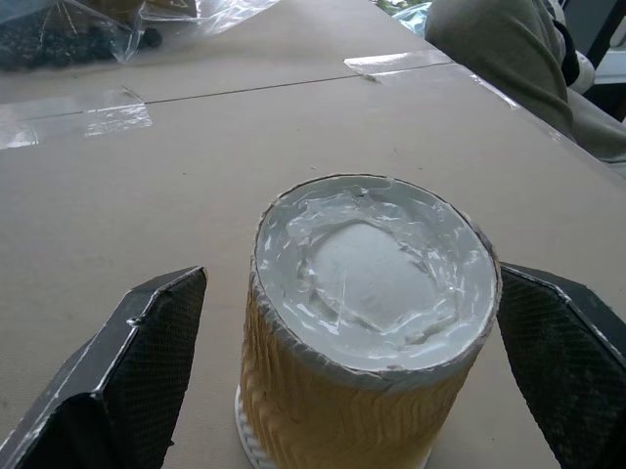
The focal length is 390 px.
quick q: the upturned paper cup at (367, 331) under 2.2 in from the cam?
no

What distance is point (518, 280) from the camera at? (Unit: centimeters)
About 8.3 cm.

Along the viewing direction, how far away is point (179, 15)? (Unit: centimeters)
36.9 cm from the camera.

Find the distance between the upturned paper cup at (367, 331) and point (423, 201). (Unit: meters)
It comes to 0.039 m.

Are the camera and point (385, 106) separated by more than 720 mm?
no

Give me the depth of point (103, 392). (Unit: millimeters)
Estimated at 56 mm.

